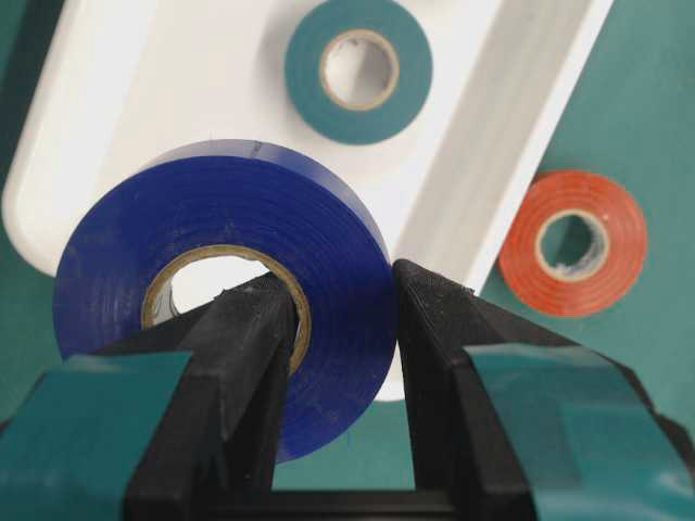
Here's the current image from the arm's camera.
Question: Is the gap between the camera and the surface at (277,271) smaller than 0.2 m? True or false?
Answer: True.

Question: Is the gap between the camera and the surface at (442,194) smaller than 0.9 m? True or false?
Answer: True.

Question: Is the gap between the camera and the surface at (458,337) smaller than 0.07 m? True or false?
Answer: False.

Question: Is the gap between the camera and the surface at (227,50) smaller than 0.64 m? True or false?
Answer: True.

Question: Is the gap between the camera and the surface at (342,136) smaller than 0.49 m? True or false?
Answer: True.

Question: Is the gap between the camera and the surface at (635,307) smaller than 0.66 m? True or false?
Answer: True.

